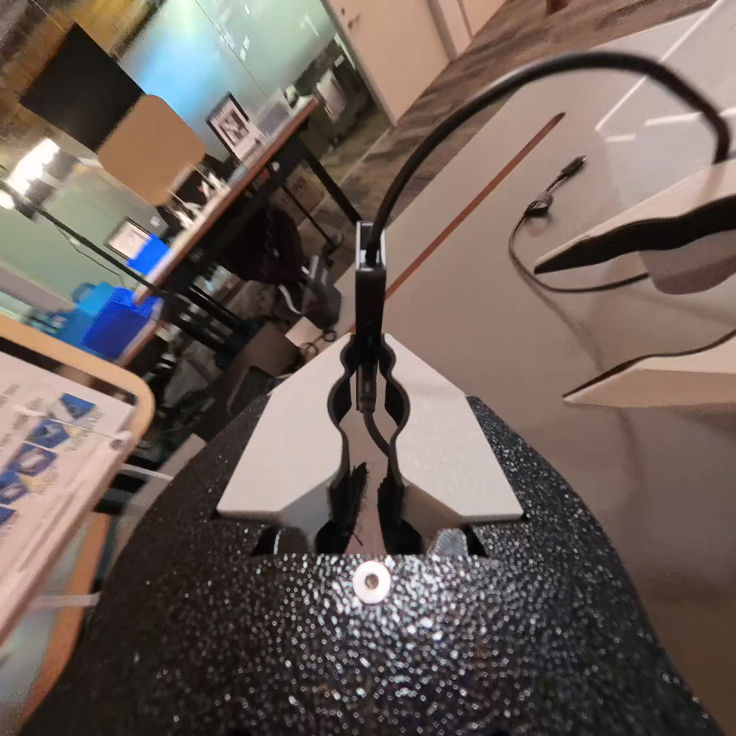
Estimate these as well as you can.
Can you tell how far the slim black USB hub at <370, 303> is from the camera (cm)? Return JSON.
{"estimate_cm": 11.1}

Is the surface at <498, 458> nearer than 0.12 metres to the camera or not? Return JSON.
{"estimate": true}

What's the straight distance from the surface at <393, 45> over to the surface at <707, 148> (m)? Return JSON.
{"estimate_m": 4.353}

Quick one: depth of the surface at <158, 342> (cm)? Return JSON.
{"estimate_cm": 159.2}

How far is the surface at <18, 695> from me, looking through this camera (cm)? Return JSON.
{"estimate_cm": 41.8}

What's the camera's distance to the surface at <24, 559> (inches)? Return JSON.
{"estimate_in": 11.7}

